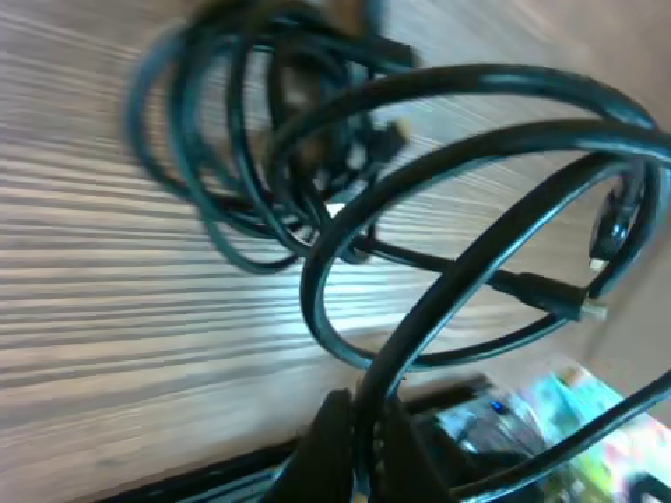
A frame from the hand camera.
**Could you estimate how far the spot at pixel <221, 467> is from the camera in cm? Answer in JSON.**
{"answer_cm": 33.9}

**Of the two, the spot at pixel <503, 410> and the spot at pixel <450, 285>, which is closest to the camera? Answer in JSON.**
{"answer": "spot at pixel <450, 285>"}

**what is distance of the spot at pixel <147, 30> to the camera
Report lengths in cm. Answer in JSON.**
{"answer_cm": 17.0}

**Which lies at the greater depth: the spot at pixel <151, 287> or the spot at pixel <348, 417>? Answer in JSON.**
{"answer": "spot at pixel <151, 287>"}

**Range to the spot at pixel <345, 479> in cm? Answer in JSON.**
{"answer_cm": 6.2}

